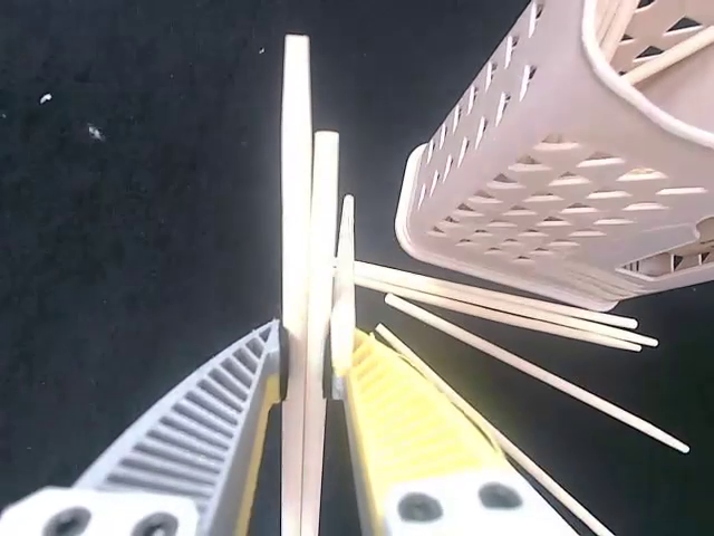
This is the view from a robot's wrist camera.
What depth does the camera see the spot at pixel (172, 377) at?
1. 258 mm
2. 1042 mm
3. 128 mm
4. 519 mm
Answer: 1.
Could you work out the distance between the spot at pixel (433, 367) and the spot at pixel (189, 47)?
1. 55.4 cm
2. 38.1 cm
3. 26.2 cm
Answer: 3.
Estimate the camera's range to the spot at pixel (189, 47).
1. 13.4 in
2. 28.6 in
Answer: 1.
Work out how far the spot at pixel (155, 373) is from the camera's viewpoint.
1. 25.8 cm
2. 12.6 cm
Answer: 1.
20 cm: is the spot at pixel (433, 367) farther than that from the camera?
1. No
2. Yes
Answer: 2.
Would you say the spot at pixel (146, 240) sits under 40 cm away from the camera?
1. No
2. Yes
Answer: 2.
